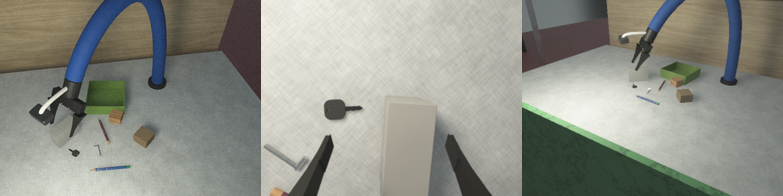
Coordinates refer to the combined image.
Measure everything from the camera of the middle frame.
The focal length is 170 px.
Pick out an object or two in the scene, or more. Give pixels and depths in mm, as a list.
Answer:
- hex key (285, 158): 215 mm
- block (406, 146): 157 mm

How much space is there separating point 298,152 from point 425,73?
0.193 metres

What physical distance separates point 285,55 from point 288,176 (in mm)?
155

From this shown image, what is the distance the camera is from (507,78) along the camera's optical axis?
0.233m

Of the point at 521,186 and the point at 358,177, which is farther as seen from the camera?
the point at 521,186

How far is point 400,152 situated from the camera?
0.157 meters

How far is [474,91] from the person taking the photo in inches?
9.09

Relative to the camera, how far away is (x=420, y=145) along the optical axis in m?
0.158

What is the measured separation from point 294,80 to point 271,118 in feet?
0.183

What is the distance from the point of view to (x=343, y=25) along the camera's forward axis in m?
0.208

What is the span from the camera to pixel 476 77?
229 millimetres

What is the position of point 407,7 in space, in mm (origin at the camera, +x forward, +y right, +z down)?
(212, 20, -112)

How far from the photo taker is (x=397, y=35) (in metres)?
0.215

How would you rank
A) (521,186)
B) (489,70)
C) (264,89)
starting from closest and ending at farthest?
1. (264,89)
2. (489,70)
3. (521,186)

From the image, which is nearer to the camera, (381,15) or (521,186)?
(381,15)

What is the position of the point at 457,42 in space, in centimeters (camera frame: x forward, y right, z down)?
(22.2, 8.6, -7.3)

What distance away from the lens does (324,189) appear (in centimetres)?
22.8

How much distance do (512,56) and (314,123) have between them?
27.7cm
